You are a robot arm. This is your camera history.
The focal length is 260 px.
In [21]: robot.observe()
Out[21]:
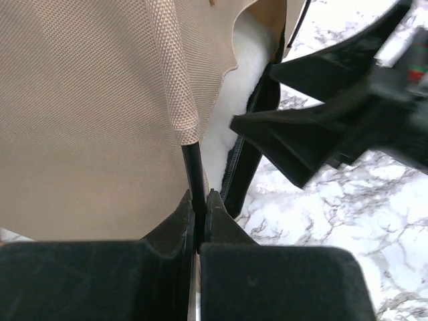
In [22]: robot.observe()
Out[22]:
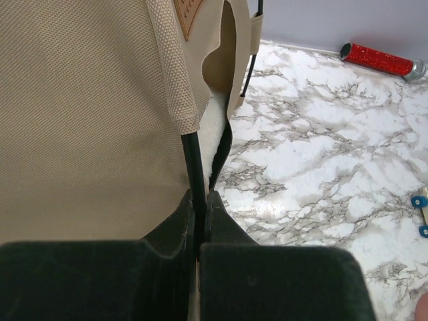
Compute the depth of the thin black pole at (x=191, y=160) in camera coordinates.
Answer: 10.4 cm
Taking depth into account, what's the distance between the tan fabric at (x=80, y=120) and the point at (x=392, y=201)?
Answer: 64.0 cm
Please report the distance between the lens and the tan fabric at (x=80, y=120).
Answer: 13.1 cm
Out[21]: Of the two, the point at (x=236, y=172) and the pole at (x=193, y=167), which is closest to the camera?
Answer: the pole at (x=193, y=167)
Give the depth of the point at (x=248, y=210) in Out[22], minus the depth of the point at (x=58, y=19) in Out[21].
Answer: 36.9 cm
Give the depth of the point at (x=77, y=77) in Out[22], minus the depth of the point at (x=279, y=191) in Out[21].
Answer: -29.0 cm
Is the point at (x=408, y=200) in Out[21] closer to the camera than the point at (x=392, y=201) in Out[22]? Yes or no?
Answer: yes
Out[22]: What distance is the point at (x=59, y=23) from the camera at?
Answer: 10.7 cm
